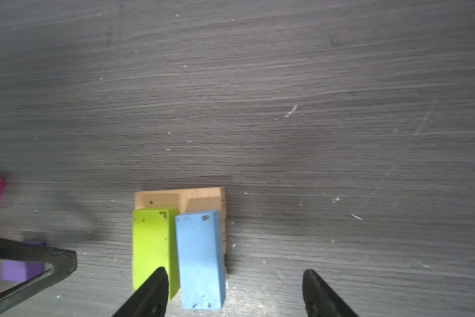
How far should the jaws open to grab the blue block near (199,257) (centimeters)?

Around 3.2 centimeters, I'd say.

Looking at this photo, what's the depth of the green block near (151,242) (centimeters)?

Close to 14.1 centimeters.

Report the depth value at the planks. In centimeters, please.

Close to 15.1 centimeters.

